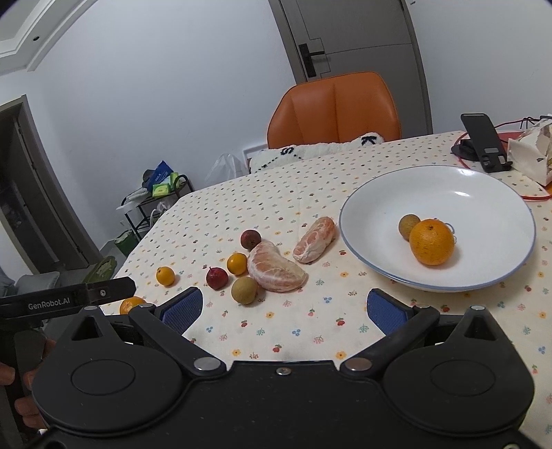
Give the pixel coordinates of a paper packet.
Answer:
[531, 152]

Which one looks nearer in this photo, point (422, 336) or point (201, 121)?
point (422, 336)

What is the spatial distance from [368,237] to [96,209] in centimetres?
284.9

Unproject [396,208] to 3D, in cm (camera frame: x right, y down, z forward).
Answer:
(13.7, -2.4, 29.3)

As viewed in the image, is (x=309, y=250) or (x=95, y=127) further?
(x=95, y=127)

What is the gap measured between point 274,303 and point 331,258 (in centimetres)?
7.8

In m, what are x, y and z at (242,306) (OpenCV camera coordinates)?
(-0.043, 0.080, 0.252)

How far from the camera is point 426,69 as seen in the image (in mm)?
1290

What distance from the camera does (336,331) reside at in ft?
0.644

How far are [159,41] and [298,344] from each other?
2.071 meters

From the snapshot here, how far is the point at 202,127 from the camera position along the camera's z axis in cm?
173.7

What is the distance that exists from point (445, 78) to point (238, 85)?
52.92 inches

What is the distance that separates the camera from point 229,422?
3.8 cm

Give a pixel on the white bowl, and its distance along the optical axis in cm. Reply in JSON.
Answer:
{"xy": [380, 214], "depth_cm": 28.8}

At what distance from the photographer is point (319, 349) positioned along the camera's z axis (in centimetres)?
18.7

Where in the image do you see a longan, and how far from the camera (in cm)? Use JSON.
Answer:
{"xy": [408, 226], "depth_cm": 23.7}

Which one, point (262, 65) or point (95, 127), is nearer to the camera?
point (262, 65)

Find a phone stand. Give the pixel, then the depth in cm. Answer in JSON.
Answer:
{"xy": [483, 142], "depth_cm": 31.8}

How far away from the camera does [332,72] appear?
1452 millimetres

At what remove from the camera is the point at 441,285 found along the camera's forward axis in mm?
188

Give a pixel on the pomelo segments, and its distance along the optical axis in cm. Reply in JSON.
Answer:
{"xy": [276, 267], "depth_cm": 25.9}

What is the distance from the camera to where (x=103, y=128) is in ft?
5.674
